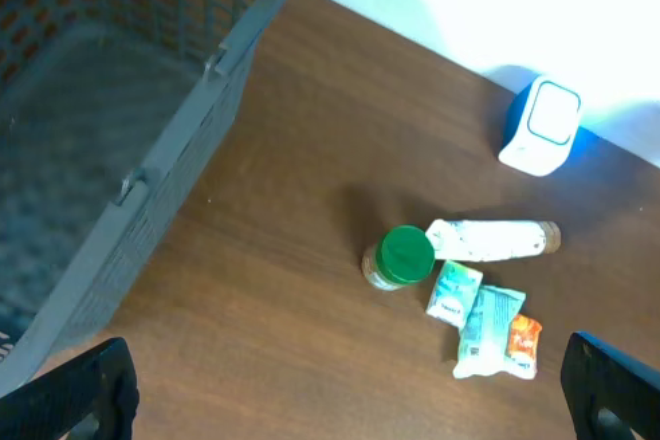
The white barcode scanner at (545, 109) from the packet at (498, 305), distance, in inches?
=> approximately 11.8 inches
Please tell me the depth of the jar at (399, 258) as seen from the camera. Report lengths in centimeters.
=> approximately 50.2 centimeters
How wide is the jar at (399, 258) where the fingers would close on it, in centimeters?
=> approximately 6.1 centimeters
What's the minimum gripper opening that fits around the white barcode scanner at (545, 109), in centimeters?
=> approximately 9.8 centimeters
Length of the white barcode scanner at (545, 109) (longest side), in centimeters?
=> approximately 13.8 centimeters
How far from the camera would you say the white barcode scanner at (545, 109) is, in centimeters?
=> approximately 64.3 centimeters
